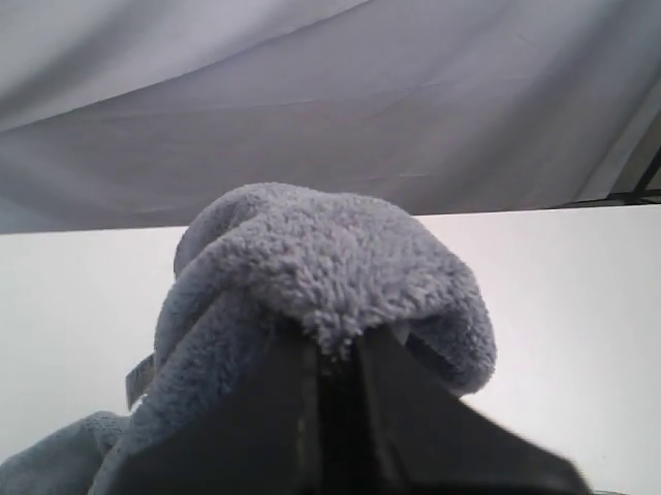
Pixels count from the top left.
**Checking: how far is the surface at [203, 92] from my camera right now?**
106.0 centimeters.

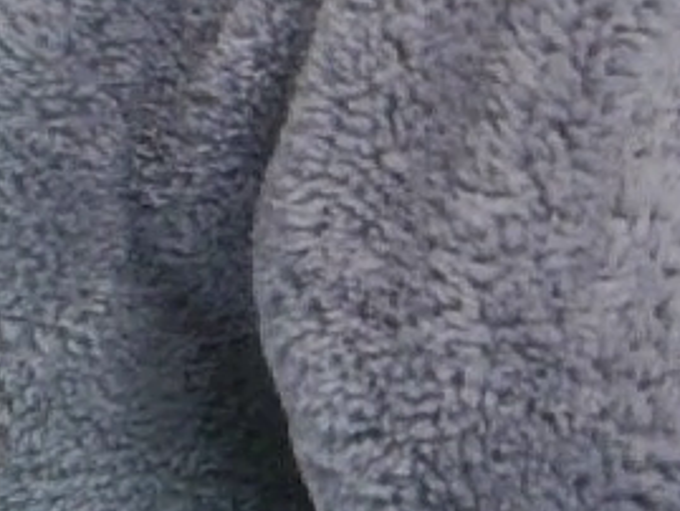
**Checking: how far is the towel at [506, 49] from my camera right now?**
14.6 centimeters.

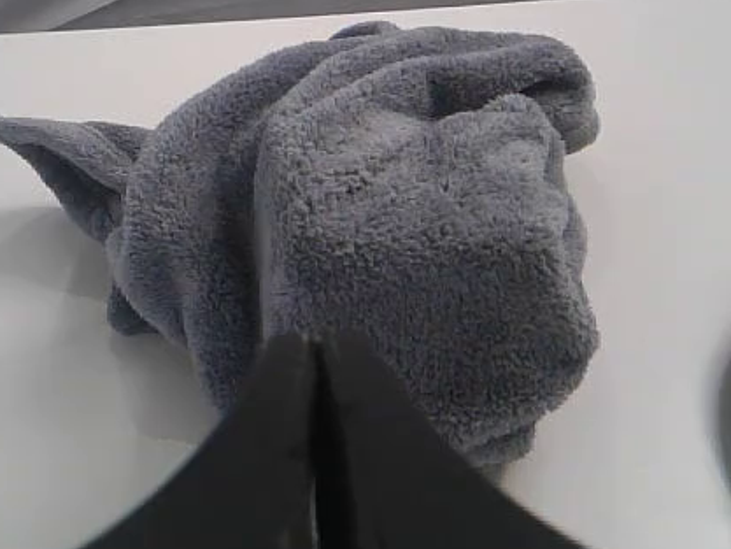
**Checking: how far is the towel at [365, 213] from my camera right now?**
26.7 centimeters.

